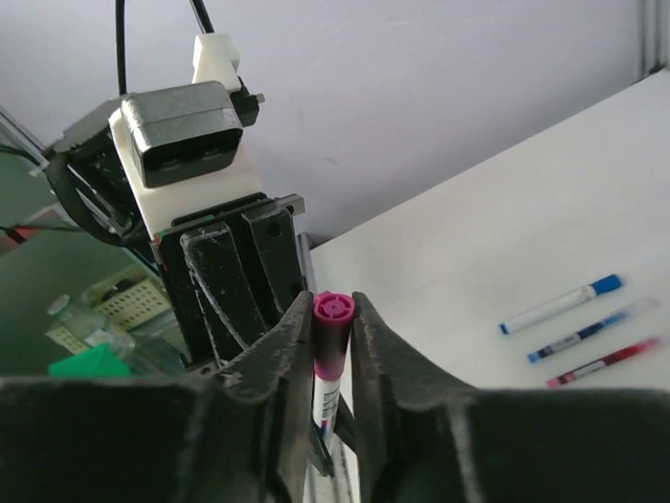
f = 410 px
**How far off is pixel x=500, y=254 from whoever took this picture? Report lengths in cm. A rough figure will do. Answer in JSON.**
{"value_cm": 58}

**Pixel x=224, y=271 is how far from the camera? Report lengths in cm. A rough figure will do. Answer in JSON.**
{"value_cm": 19}

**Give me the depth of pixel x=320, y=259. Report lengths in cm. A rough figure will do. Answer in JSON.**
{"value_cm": 78}

